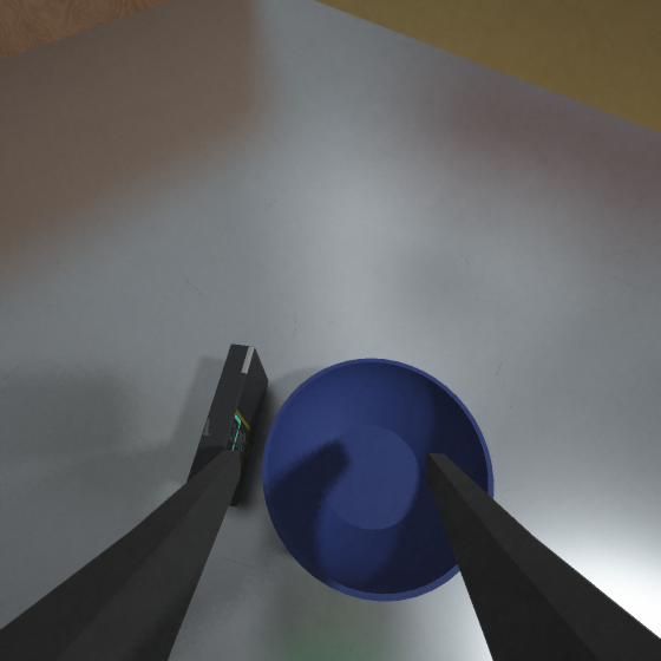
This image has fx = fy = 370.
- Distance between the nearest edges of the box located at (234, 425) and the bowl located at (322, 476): 13 mm
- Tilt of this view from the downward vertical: 31°
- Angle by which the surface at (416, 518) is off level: 41°
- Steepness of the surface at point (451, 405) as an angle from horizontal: 73°
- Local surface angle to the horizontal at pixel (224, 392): 1°
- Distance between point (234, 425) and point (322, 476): 49 mm
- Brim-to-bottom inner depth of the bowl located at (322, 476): 29 mm
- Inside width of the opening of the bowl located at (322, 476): 84 mm
